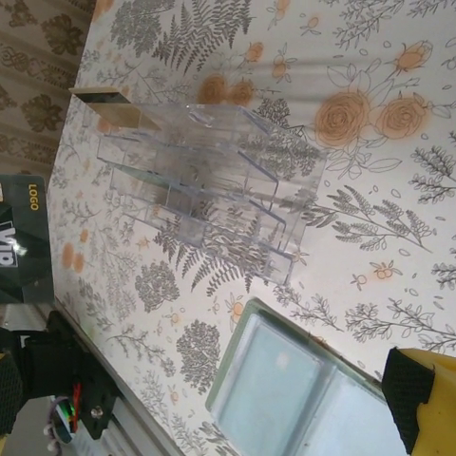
Input: I'd like the distance from the camera to the dark credit card seen at (5, 240). Tell me briefly.
Output: Depth: 0.21 m.
Input: Which side of the fingers is the dark credit card seen at (5, 240) on, and how far over? Answer in a sentence.
Output: It's 0.11 m to the left.
